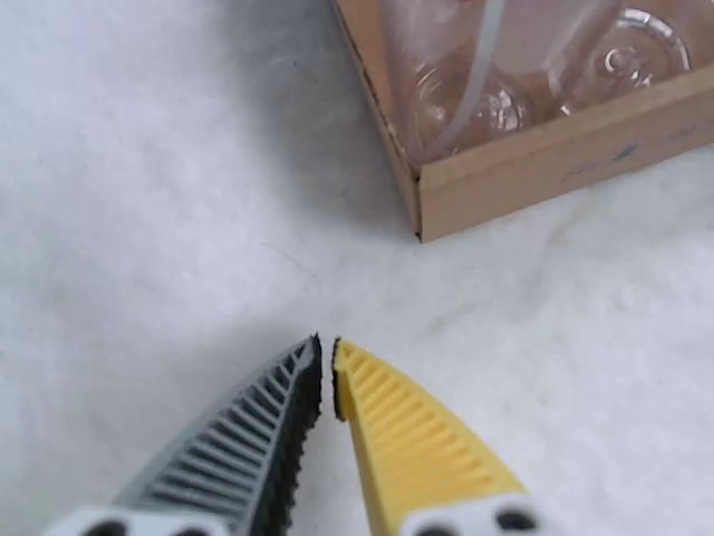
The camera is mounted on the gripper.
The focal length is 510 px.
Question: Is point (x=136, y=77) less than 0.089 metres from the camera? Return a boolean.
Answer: false

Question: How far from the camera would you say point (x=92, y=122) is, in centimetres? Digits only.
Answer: 20.6

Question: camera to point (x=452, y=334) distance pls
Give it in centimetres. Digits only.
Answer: 17.5

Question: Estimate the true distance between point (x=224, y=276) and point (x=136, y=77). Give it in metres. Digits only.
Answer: 0.092

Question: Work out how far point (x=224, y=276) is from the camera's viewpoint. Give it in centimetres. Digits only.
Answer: 18.9

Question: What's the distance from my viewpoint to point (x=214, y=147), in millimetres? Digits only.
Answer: 199

